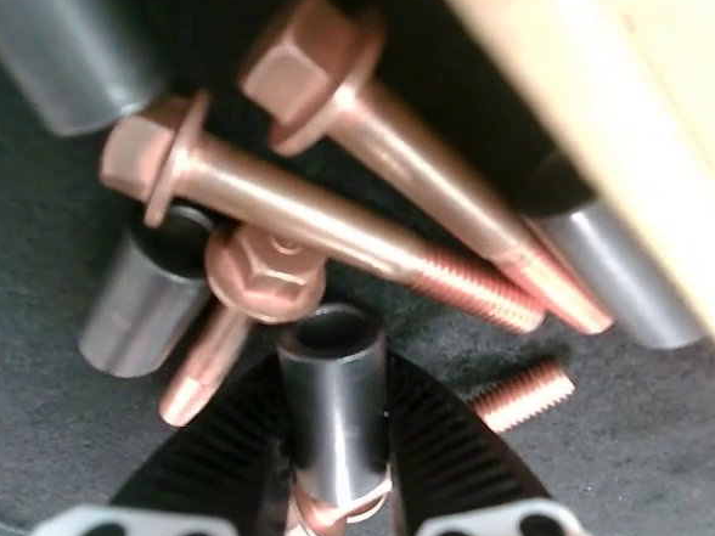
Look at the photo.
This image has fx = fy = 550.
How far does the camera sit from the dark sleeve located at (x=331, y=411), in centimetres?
Close to 9.9 centimetres.
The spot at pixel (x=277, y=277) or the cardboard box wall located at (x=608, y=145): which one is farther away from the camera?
Probably the spot at pixel (x=277, y=277).
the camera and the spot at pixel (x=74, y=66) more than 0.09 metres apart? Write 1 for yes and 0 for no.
0
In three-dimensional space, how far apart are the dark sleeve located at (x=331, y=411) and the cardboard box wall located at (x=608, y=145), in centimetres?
That's roughly 6.4 centimetres.
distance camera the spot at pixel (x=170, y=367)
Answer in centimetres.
It's about 13.5 centimetres away.
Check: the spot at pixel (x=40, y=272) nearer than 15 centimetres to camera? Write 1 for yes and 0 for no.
1
